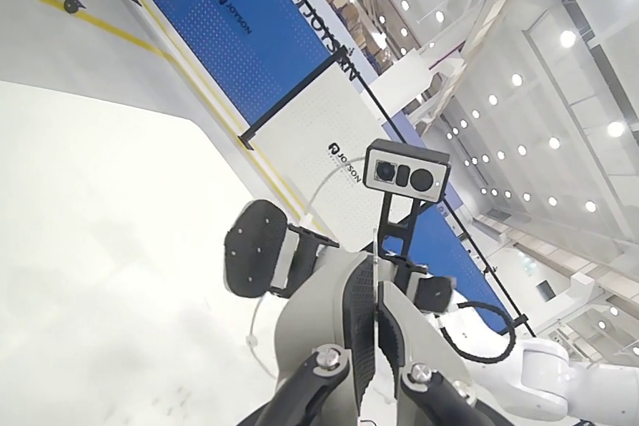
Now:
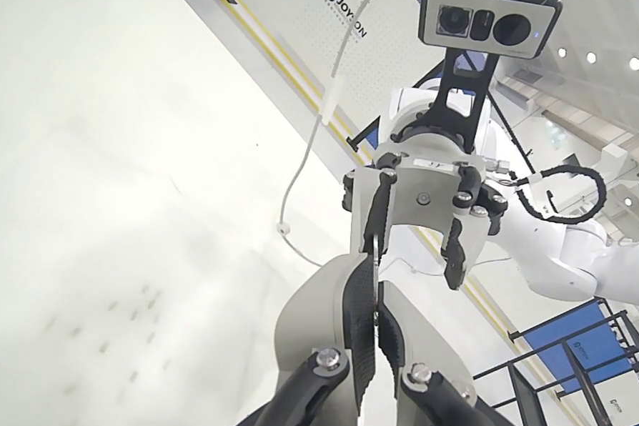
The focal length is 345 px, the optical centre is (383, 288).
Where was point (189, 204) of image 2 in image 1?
[218, 321]
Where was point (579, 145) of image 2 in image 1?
[549, 273]
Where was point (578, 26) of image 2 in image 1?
[539, 177]
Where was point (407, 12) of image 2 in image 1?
hidden
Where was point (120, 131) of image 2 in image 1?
[175, 263]
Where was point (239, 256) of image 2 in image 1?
[251, 366]
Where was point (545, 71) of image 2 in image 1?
[514, 211]
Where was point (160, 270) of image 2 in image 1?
[192, 375]
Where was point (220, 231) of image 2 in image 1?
[239, 344]
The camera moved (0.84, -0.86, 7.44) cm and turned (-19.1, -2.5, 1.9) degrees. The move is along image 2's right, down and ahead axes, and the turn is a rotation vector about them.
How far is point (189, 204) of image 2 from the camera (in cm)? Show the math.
In image 1: (218, 321)
Lens distortion: small
With the camera's turn undone = (218, 321) rotated by (19.1, 2.5, -1.9) degrees = (232, 210)
Shift in x = 232 - 189 = 43 px
Pixels from centre = 232 - 383 = -151 px
Depth = (focal length * move right - pixels from centre * move ahead) / shift = (345 * 0.84 - (-151) * 7.44) / 43 = (289.8 - (-1123.44)) / 43 = 1413.24 / 43 = 32.9 cm
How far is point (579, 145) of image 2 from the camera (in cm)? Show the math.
In image 1: (549, 273)
Lens distortion: small
With the camera's turn undone = (549, 273) rotated by (19.1, 2.5, -1.9) degrees = (579, 143)
Shift in y = 143 - 145 = -2 px, too small to triangulate
Estimated depth: about 559.6 cm
